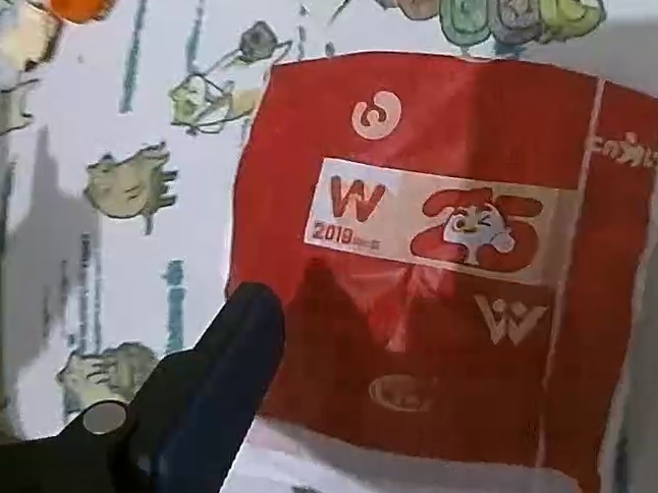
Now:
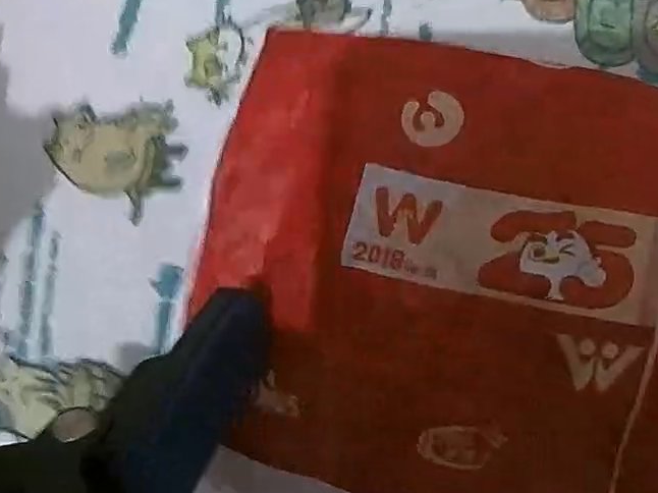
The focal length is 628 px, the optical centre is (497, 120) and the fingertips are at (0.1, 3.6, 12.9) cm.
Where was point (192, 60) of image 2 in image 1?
[174, 106]
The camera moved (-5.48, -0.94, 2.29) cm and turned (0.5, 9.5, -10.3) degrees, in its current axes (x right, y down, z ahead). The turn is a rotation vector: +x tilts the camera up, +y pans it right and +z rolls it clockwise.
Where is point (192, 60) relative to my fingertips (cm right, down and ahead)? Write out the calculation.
Same point in image 1: (174, 106)
Lens distortion: too large to triangulate
Depth by eye ≈ 13.9 cm
Right of the camera ≈ -7.4 cm
Down from the camera ≈ -1.4 cm
From the fingertips = (right, down, depth) - fingertips = (-7.4, -1.4, 13.9) - (0.1, 3.6, 12.9) = (-7.5, -5.0, 1.0) cm
Would the fingertips close on that exact spot? no
